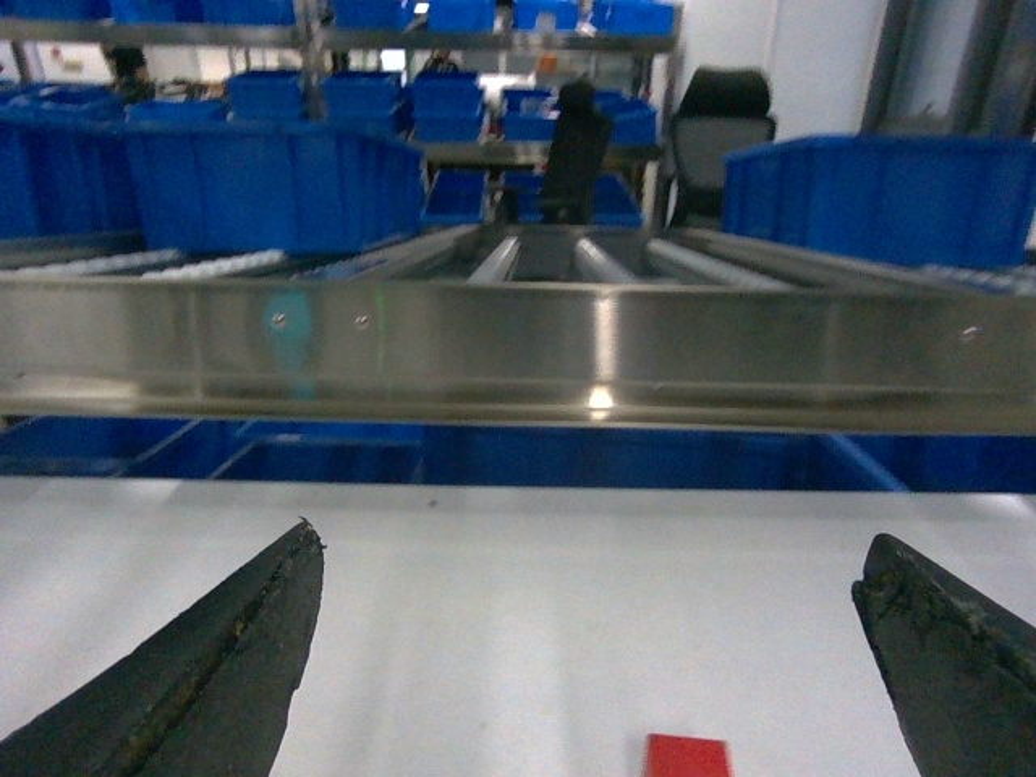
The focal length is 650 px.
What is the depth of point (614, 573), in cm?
45.0
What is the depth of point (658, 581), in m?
0.44
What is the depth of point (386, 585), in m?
0.43
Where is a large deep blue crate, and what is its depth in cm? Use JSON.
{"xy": [300, 186], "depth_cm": 91.5}
